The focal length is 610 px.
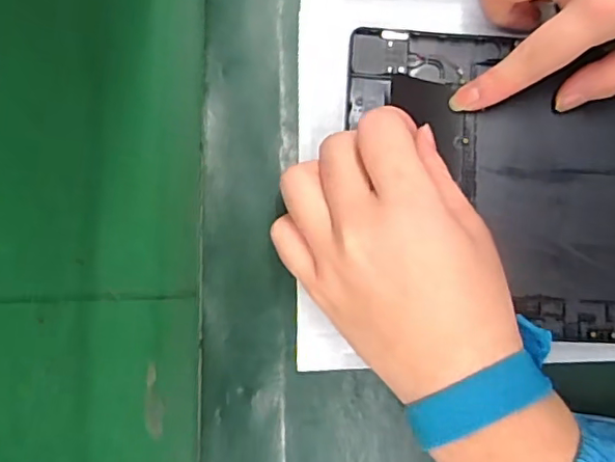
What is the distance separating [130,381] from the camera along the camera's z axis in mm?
313

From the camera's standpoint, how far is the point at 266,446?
11.78 inches

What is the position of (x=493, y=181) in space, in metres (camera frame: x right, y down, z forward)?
(0.095, -0.025, 0.304)

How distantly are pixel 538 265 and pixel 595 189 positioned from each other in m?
0.051

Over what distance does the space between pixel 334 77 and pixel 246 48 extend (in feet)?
0.157

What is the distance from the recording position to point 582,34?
0.864 feet

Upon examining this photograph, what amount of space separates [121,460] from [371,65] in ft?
0.750

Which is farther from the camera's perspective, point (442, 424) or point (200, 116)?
point (200, 116)

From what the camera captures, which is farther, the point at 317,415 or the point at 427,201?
the point at 317,415

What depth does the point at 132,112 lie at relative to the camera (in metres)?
0.319

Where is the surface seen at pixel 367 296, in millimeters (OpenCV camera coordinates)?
(25, 27, 250)

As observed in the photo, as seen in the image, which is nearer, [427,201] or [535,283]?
[427,201]

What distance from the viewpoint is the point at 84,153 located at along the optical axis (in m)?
0.321

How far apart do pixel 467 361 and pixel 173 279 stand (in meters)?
0.150

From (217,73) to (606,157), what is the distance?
0.207 metres

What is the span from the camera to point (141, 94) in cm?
31.9

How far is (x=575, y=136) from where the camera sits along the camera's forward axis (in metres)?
0.308

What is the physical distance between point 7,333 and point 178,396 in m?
0.090

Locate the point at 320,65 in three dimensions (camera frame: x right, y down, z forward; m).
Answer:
(0.007, -0.085, 0.311)

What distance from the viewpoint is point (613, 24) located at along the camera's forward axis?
25.7cm

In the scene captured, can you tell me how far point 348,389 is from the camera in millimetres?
303
